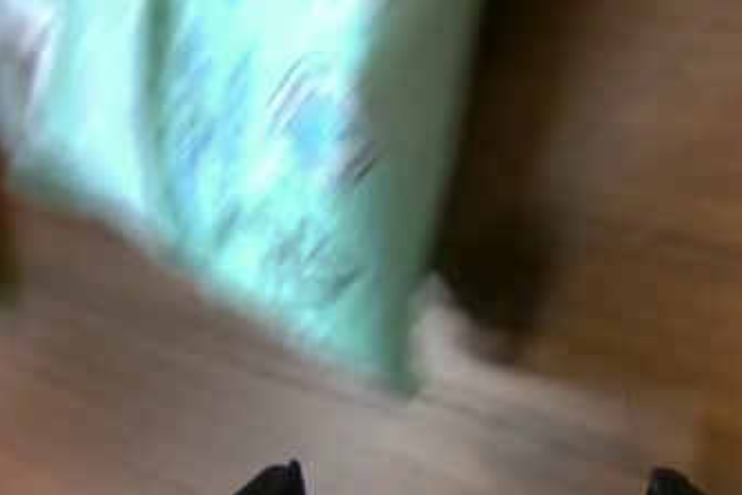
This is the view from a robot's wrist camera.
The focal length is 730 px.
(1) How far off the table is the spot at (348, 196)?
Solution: 0.8 inches.
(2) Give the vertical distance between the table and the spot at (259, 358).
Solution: 0.0 inches.
